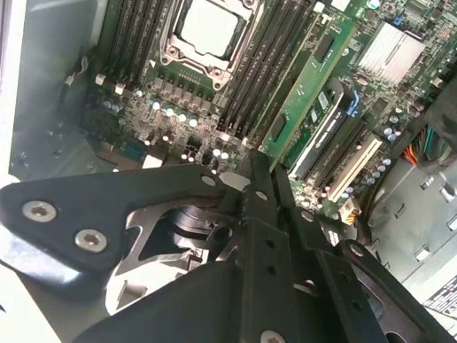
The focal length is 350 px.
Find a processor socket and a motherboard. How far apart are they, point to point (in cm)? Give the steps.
Processor socket: pixel (210, 27), depth: about 31.4 cm
Motherboard: pixel (282, 60), depth: about 33.0 cm
Difference in the image plane: about 7.1 cm
Depth difference = 33.0 - 31.4 = 1.6 cm
Distance = sqrt(difference in the image plane^2 + depth difference^2) = sqrt(7.1^2 + 1.6^2) = 7.3 cm
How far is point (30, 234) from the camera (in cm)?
6.8
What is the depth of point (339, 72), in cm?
33.6
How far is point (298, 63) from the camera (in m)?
0.334
